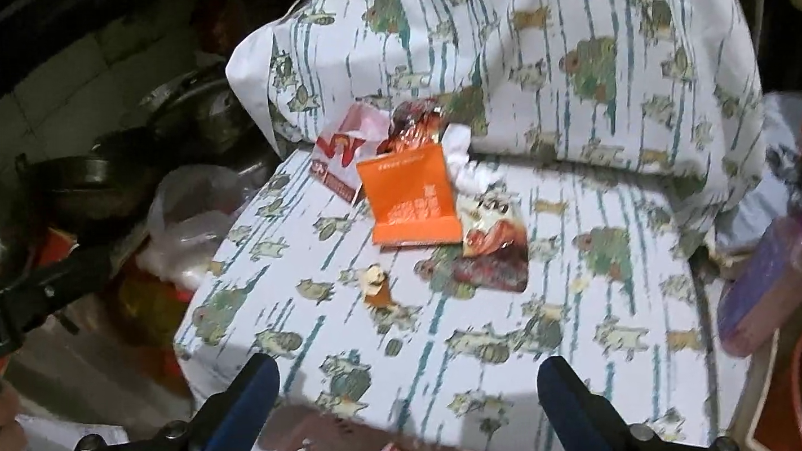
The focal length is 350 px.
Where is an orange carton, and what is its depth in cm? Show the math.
Location: (412, 202)
Edge pixels: (400, 151), (420, 246)
Apparent span = sqrt((420 - 400)**2 + (246 - 151)**2) = 97 px
Actual span ~ 9.8 cm
Depth = focal length * actual span / apparent span = 350 * 9.8 / 97 = 35.4 cm
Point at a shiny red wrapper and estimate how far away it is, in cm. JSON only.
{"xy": [494, 247], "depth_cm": 32.9}
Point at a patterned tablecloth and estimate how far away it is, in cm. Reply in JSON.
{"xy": [625, 374], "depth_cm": 22.8}
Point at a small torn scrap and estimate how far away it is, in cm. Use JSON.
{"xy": [379, 289], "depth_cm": 32.1}
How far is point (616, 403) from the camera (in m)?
0.214
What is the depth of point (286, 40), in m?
0.391
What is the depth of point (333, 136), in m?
0.412
